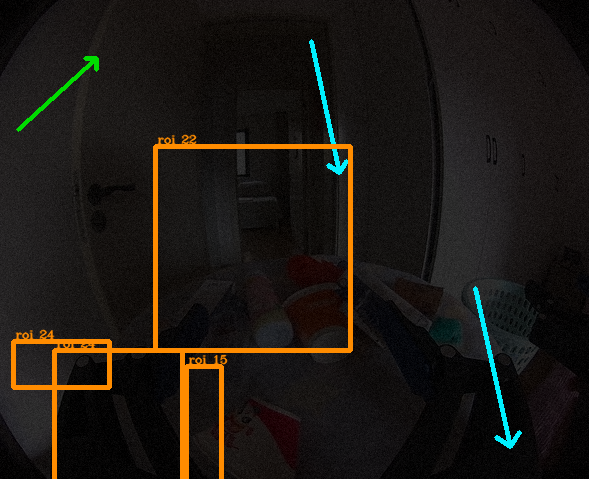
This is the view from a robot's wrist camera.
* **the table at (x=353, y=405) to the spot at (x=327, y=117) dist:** 135 cm.
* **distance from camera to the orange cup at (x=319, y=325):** 25 cm.
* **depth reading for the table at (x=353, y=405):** 18 cm.
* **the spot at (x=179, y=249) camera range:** 91 cm.
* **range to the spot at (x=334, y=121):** 110 cm.
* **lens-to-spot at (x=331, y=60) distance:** 98 cm.
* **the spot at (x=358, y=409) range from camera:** 18 cm.
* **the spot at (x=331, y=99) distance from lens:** 108 cm.
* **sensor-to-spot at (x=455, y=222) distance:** 70 cm.
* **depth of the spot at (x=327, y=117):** 117 cm.
